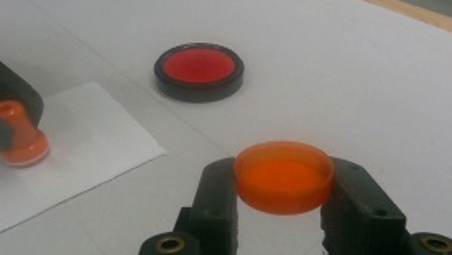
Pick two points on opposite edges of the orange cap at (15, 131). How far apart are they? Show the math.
Real size ≈ 3.7 cm
Endpoints: (1, 103), (32, 163)
Size in the image = √((32 − 1)² + (163 − 103)²) = 68 px
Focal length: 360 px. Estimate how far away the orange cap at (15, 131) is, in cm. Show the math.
Depth = focal length × real size / size in the image = 360 × 3.7 / 68 = 19.6 cm
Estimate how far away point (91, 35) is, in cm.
32.9
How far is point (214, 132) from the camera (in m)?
0.238
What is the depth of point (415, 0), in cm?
152.4
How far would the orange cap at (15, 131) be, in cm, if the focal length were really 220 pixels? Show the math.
Depth = focal length × real size / size in the image = 220 × 3.7 / 68 = 12.0 cm
